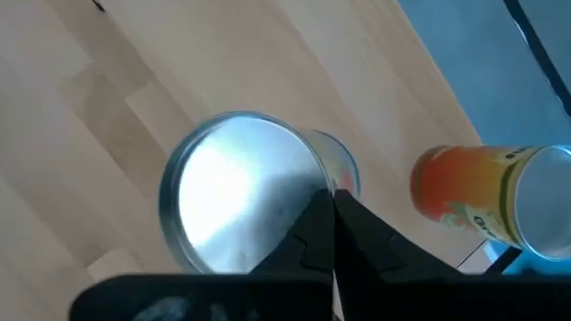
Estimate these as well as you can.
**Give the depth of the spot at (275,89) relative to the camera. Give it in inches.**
Approx. 9.9 inches.

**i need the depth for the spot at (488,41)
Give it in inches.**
Approx. 55.9 inches.

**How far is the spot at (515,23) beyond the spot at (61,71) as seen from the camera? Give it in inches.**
Approx. 43.3 inches.

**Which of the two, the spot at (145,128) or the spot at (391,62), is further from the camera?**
The spot at (145,128).

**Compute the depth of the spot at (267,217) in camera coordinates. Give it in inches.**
Approx. 4.4 inches.

